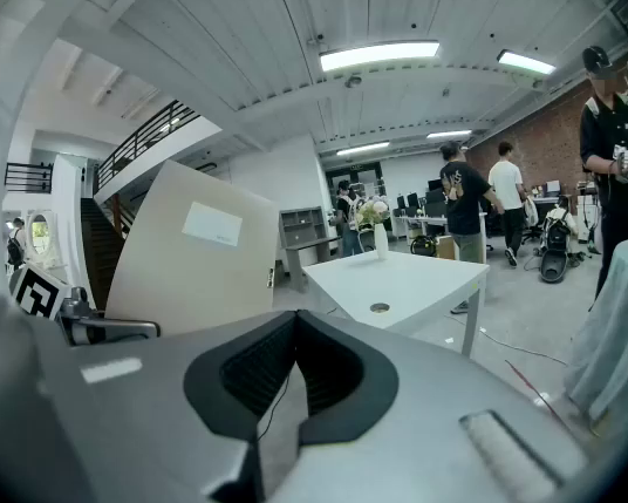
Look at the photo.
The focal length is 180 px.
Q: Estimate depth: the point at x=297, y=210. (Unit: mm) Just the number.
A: 2912
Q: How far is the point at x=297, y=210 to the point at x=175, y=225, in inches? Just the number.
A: 108.8
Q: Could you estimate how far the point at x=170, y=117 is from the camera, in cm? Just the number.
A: 214.8
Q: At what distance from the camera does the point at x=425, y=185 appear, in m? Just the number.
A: 4.637
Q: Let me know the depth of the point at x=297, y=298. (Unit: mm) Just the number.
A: 2603
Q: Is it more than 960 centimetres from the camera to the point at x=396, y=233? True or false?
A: false
